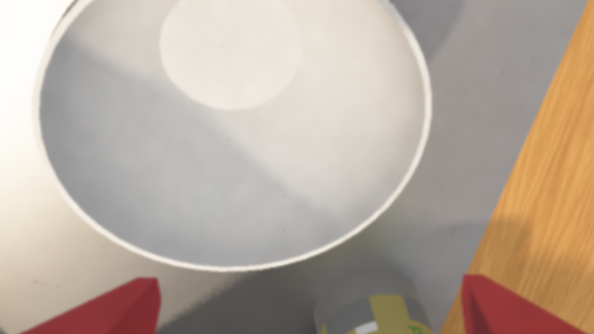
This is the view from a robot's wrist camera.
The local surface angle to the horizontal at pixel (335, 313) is 89°.
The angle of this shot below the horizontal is 51°.
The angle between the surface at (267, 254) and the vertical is 5°.
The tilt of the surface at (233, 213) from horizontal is 64°.
